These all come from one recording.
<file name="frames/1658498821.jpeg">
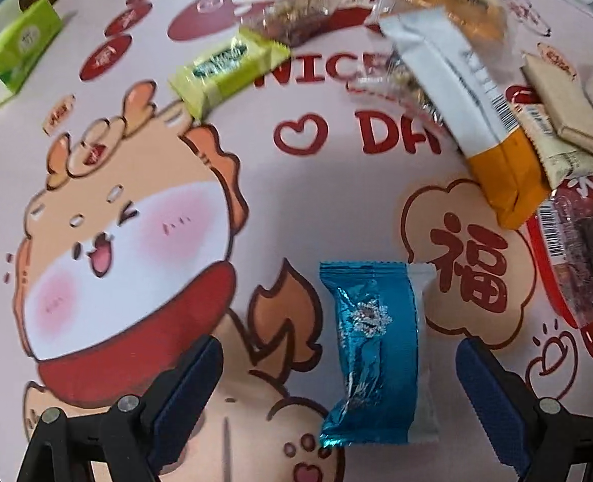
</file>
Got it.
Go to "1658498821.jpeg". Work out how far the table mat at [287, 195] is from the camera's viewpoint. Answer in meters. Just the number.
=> 0.151
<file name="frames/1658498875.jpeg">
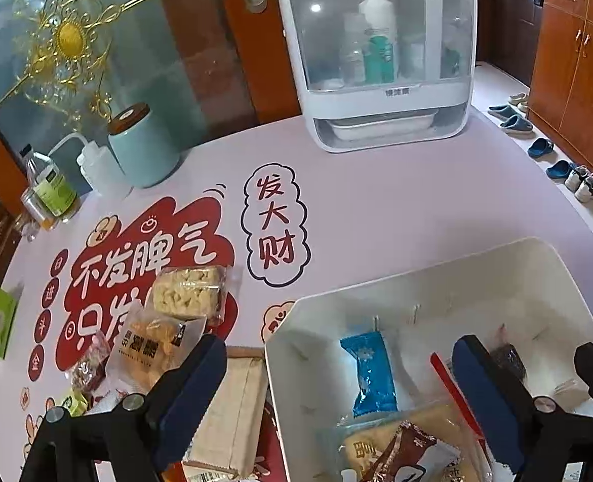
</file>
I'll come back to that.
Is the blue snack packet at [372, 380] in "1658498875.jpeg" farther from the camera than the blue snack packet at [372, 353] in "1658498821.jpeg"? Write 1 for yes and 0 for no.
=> 1
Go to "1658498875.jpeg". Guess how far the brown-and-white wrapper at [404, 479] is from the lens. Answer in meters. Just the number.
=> 0.155
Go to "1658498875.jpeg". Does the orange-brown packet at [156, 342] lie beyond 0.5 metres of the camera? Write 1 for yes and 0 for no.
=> 0
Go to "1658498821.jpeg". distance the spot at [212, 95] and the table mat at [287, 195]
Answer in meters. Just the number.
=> 0.078
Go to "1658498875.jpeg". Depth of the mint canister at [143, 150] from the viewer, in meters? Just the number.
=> 0.472
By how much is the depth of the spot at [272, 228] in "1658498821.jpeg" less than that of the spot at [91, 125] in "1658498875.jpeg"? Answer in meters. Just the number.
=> 0.377
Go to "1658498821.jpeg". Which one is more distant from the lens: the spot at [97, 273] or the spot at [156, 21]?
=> spot at [156, 21]
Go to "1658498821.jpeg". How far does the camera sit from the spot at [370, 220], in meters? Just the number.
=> 0.145
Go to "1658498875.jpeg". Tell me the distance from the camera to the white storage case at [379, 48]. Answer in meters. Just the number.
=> 0.347
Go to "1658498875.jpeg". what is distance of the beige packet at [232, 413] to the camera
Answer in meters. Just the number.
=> 0.235
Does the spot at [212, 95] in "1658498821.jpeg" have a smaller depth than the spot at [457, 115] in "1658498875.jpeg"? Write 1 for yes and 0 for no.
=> 1
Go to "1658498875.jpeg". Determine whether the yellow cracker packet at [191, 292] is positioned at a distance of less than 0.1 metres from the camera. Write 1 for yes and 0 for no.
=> 0
